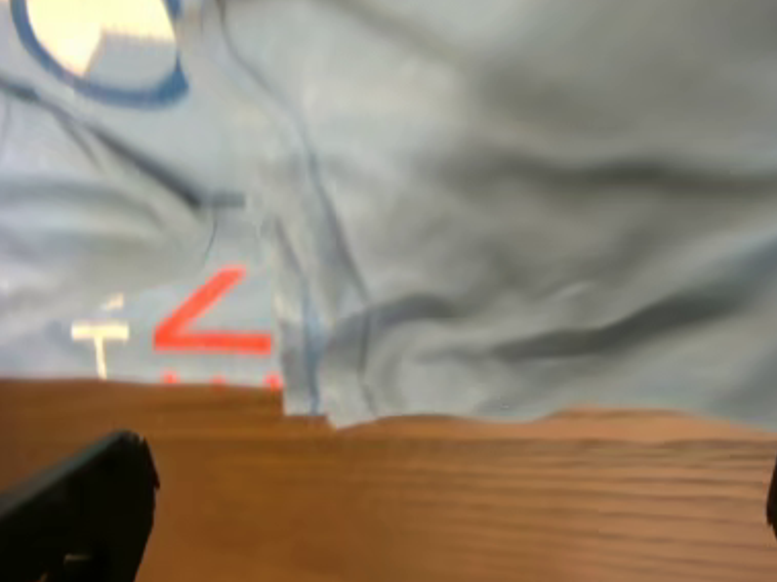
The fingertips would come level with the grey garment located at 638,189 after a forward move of 0.11 m.
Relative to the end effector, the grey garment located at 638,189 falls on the right.
